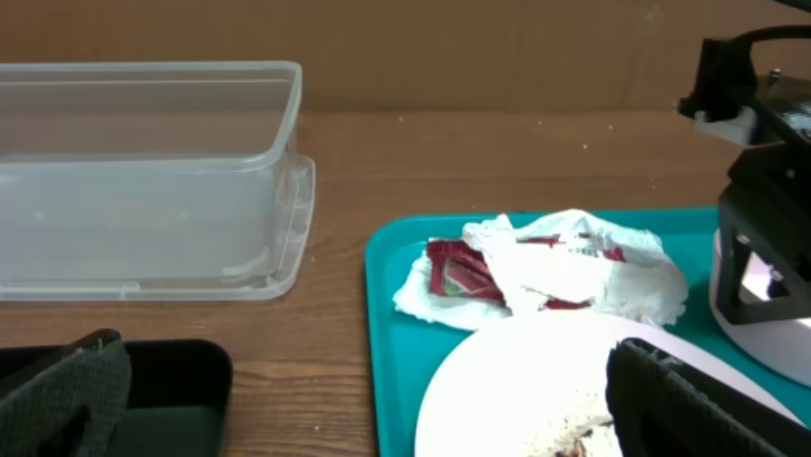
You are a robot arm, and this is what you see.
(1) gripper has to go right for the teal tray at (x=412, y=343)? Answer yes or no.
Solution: yes
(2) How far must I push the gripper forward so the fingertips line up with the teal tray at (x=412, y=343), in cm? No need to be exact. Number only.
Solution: 16
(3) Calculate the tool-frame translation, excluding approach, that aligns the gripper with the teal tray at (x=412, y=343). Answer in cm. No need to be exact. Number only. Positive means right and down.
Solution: (3, 15)
